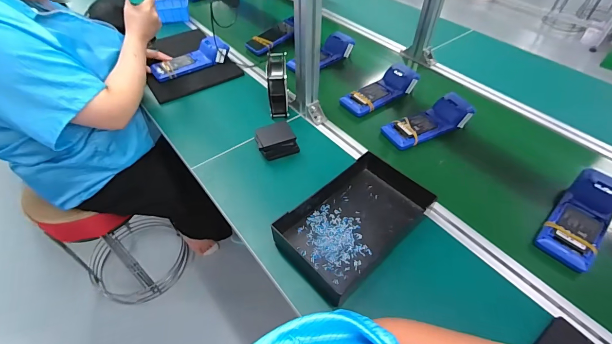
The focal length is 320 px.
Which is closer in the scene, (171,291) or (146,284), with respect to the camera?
(146,284)

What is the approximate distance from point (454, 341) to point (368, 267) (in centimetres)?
21.3

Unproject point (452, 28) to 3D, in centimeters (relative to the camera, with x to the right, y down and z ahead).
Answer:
(57.7, -56.3, 124.2)

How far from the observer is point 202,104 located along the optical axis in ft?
2.93

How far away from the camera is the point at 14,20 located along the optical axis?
0.57 meters

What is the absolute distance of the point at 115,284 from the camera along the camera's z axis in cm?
124.4

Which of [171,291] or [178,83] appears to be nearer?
[178,83]

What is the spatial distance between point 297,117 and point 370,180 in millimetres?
262

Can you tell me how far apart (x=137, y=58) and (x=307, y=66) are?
0.40 metres

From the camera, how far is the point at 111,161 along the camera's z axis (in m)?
0.78

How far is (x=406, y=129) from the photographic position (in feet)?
2.41

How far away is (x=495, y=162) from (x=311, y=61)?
0.45 meters

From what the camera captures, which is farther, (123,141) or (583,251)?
(123,141)

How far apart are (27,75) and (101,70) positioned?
0.515ft

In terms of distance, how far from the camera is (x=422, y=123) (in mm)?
743

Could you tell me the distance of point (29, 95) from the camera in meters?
0.60

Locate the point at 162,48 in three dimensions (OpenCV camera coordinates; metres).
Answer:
(-0.471, -0.407, 1.037)

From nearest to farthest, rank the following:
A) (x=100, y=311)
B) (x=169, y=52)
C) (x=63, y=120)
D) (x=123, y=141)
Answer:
(x=63, y=120) → (x=123, y=141) → (x=169, y=52) → (x=100, y=311)

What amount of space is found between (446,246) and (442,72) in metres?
0.62

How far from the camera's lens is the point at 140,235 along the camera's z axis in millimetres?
1400

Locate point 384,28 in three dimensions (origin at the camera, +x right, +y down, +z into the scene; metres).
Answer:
(0.393, -0.724, 1.591)

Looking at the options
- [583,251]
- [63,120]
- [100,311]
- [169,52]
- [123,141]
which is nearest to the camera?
[583,251]

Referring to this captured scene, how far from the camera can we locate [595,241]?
0.54 m
